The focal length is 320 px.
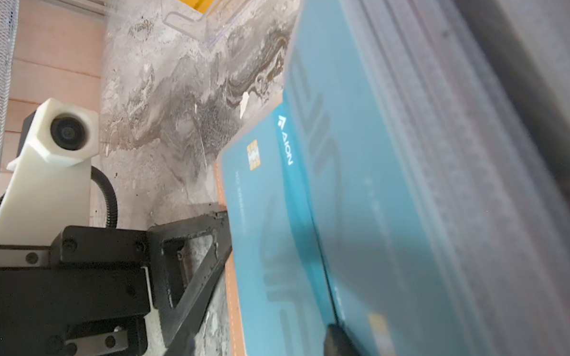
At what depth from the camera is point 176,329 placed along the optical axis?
0.171 m

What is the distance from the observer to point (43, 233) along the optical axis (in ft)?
0.565

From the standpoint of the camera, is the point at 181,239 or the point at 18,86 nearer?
the point at 181,239

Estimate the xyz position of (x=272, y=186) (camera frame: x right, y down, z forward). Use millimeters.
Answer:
(-5, 3, 118)

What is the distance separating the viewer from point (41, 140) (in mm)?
170

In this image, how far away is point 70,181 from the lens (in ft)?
0.609

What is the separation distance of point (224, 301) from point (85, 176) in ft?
0.376

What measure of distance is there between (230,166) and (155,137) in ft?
0.542

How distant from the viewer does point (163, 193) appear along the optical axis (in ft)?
0.825

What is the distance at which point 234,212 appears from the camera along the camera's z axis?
142mm

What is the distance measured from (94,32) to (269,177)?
0.694 metres

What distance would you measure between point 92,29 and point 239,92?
634 millimetres

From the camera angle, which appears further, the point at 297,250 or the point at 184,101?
the point at 184,101

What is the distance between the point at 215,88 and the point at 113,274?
11.9cm

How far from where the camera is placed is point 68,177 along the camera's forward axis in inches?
7.27

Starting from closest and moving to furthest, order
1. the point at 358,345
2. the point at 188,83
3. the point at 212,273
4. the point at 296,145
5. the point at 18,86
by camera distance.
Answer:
the point at 358,345, the point at 296,145, the point at 212,273, the point at 188,83, the point at 18,86

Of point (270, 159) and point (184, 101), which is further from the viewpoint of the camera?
point (184, 101)

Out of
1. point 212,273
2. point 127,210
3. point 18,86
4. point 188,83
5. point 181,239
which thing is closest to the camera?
point 212,273

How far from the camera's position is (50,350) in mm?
137

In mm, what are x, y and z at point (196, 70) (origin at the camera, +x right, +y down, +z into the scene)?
(-62, -70, 214)

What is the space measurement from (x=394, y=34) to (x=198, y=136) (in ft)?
0.530

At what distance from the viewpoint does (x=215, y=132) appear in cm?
18.9

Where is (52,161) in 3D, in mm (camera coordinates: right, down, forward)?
(-137, -9, 177)
